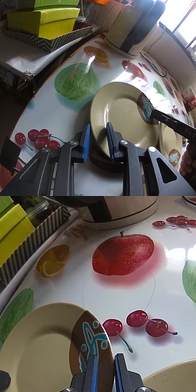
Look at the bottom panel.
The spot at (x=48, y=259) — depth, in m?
0.277 m
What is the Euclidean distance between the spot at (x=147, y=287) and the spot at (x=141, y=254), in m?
0.053 m
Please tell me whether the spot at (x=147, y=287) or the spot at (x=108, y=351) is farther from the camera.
the spot at (x=147, y=287)
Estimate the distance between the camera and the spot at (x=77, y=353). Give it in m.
0.140 m
